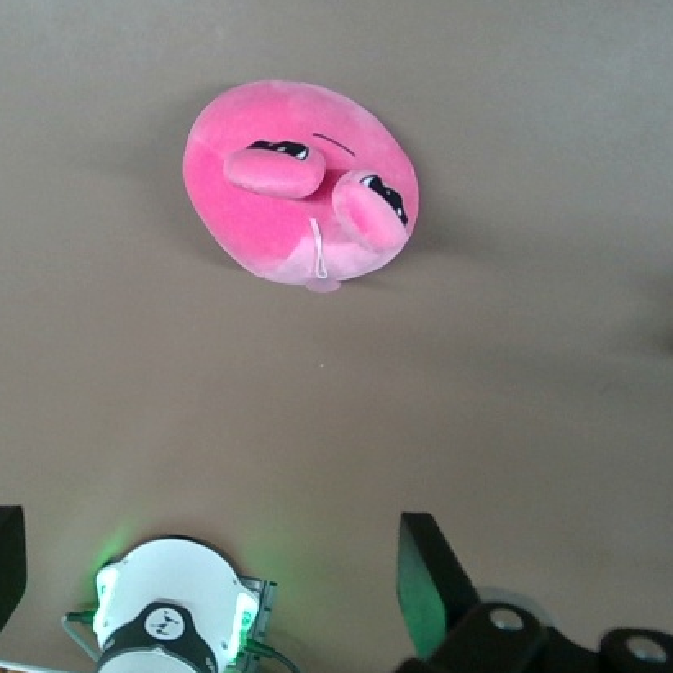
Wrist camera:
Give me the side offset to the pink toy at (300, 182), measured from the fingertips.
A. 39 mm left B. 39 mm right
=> B
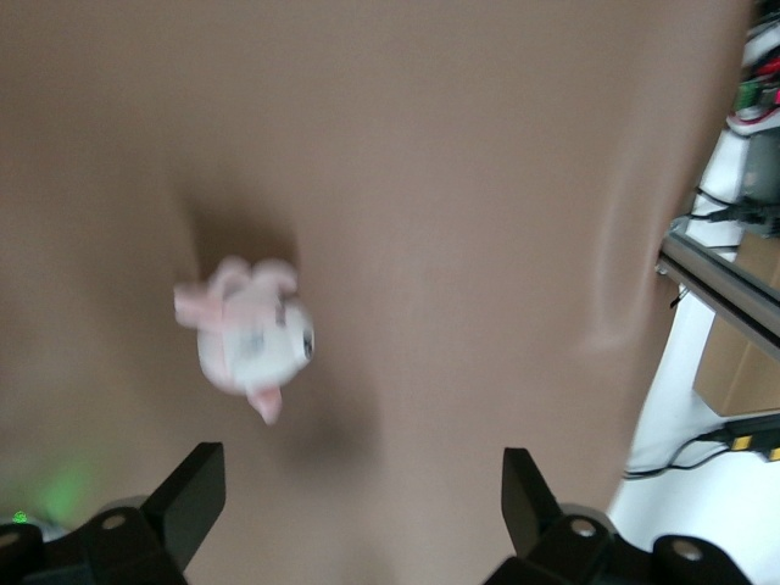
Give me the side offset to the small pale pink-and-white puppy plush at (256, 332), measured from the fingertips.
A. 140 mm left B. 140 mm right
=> A
